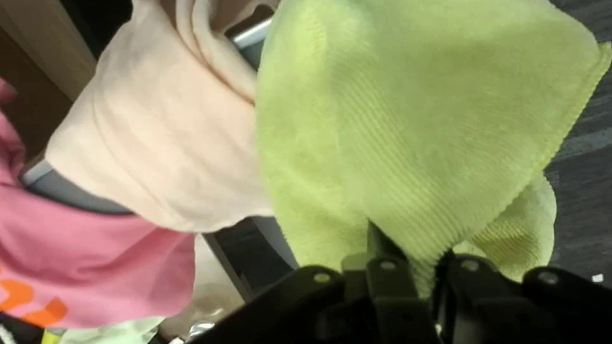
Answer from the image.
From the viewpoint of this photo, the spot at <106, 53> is 32.8 centimeters away.
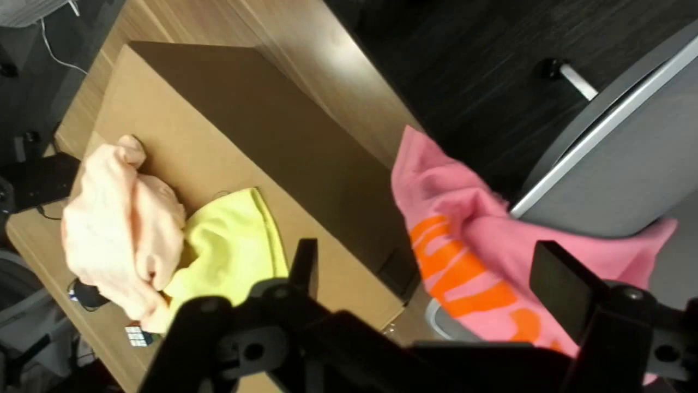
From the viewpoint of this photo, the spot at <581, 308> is 12.7 centimeters away.
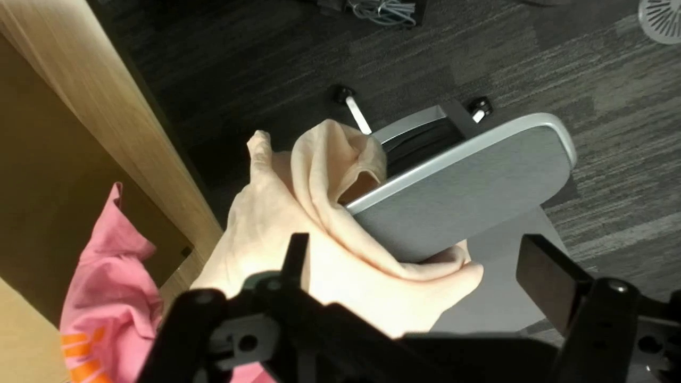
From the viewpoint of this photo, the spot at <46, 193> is 48.9 centimeters away.
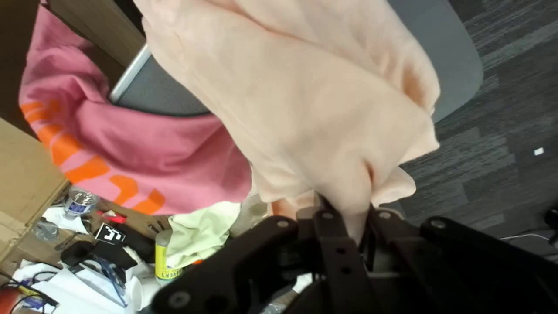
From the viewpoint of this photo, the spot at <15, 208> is 45.7 centimeters away.
